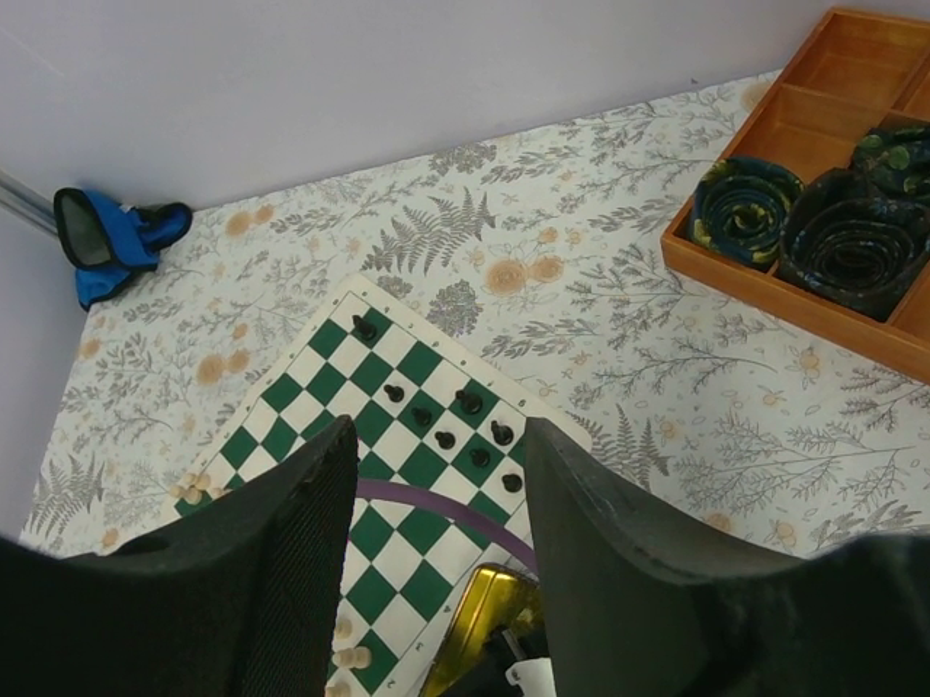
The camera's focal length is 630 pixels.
<question>Determine if the end effector, advanced 0.075m along its pointing direction, would still be short of the green-and-white checked chessboard at pixel (414, 555). (yes/no)</question>
<answer>yes</answer>
<question>Tell me how far the end effector's fingertips are from the black pawn at pixel (500, 431). Give it in m.</question>
<answer>0.407</answer>
<question>How far should you strafe to line up with the green-and-white checked chessboard at pixel (414, 555), in m? Use signs: + is right.</question>
<answer>-0.025</answer>
